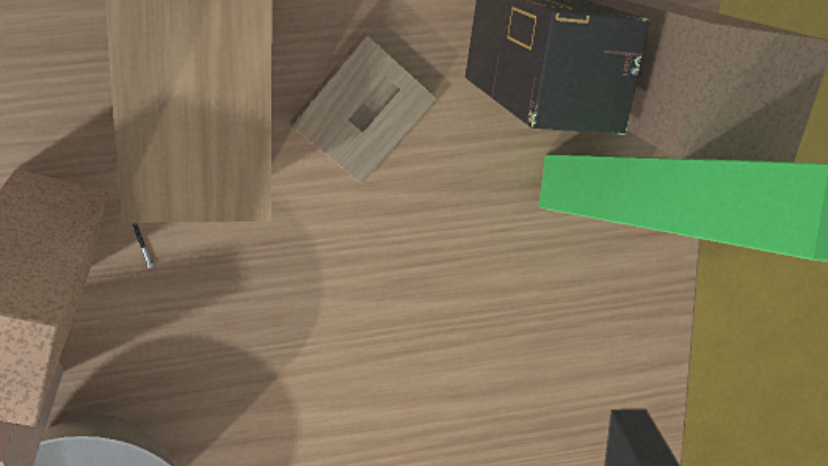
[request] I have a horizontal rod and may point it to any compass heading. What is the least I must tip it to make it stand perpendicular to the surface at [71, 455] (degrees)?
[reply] 90
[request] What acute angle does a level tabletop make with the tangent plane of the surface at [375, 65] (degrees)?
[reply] 0
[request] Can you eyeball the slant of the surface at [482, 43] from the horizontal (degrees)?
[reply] 90
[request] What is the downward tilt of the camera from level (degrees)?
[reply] 66
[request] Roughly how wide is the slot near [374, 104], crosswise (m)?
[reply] 0.011
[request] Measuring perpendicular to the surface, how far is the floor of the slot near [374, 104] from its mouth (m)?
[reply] 0.005
